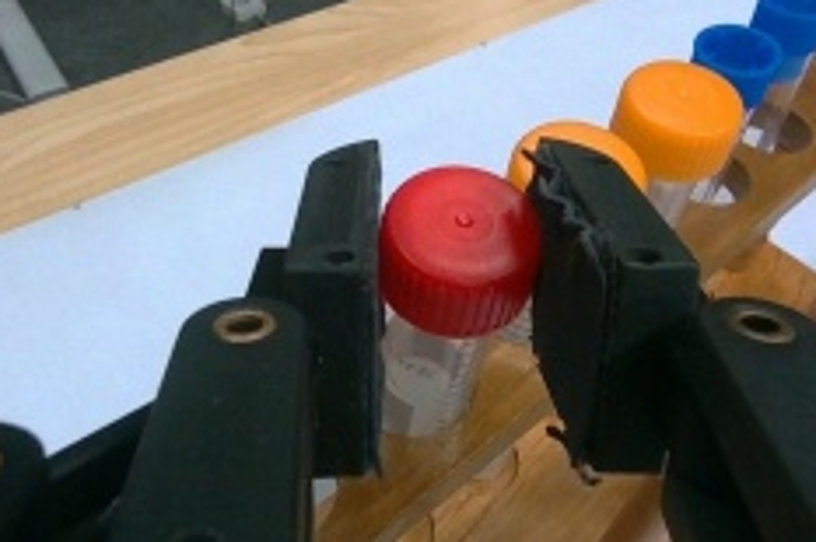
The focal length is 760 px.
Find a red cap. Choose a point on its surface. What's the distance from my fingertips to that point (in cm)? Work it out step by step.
Where the fingertips would meet: pixel (449, 233), depth ≈ 11.4 cm
Red cap: pixel (460, 225), depth ≈ 9.0 cm
Ahead = object depth - fingertip depth = 9.0 - 11.4 = -2.4 cm
Right of the fingertips ≈ -0.1 cm
Down from the fingertips ≈ -0.2 cm
Straight-line distance = sqrt(ahead^2 + right^2 + down^2) = sqrt((-2.4)^2 + (-0.1)^2 + (-0.2)^2) = 2.4 cm
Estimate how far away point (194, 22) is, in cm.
153.7
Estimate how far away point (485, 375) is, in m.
0.136
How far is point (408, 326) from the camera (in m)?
0.091
